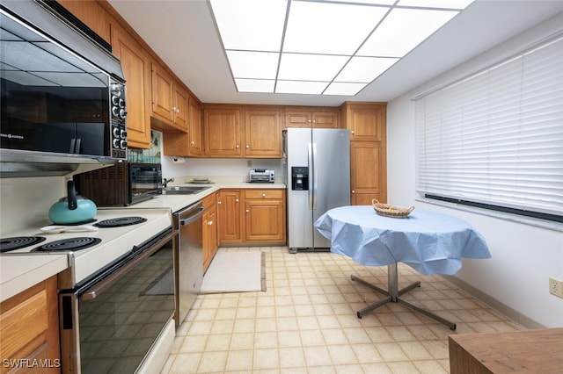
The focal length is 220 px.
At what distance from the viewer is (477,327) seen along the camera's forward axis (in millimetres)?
1639

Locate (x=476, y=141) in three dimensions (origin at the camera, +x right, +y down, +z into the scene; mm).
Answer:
(1797, -418, 2064)

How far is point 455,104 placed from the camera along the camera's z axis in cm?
229

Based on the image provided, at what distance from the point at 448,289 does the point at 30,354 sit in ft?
9.42

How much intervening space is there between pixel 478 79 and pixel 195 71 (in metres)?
2.72

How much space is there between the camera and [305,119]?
3658 millimetres

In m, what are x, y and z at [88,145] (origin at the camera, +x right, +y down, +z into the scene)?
(-0.89, -0.19, 1.03)

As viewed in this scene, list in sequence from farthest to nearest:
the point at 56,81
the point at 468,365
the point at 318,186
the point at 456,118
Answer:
the point at 318,186 > the point at 456,118 > the point at 56,81 > the point at 468,365

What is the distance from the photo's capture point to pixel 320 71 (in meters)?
2.38

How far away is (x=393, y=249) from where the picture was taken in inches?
56.1

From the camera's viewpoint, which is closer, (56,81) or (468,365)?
(468,365)

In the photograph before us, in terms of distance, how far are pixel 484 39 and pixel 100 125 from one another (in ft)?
9.04

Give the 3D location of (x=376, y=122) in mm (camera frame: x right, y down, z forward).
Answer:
(1490, -1010, 3496)

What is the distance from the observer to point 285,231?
134 inches

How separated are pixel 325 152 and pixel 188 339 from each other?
2620mm

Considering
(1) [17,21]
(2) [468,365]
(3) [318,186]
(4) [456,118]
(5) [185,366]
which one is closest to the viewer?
(2) [468,365]

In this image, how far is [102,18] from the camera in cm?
141

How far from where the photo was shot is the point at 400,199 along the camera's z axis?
3.19m

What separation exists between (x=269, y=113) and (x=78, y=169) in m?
2.68

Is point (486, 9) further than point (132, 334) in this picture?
Yes

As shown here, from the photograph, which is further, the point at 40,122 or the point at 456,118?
the point at 456,118

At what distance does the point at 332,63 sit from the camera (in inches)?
86.7

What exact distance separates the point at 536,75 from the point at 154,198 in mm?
3050
